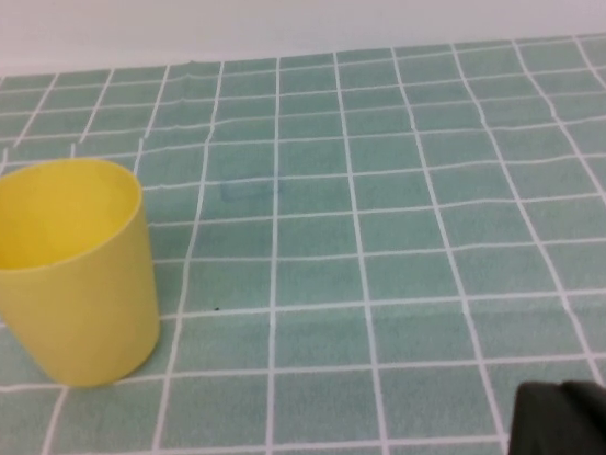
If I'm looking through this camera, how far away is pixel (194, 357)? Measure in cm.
32.1 cm
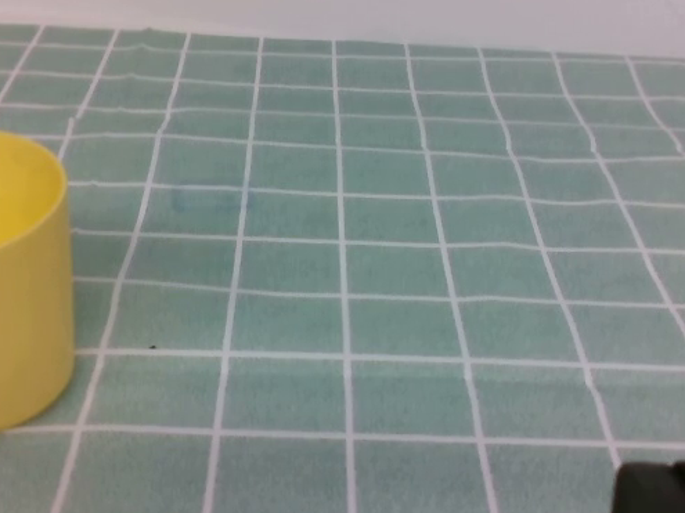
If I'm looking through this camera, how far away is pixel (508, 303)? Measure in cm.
37.6 cm
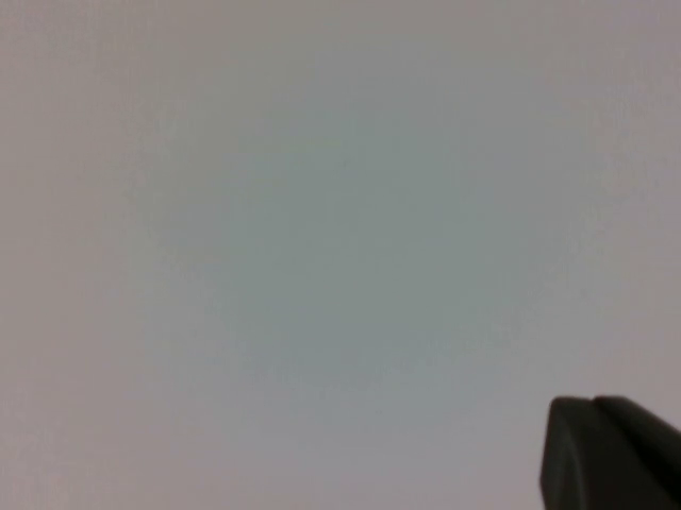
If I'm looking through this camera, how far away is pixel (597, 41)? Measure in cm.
34.6 cm
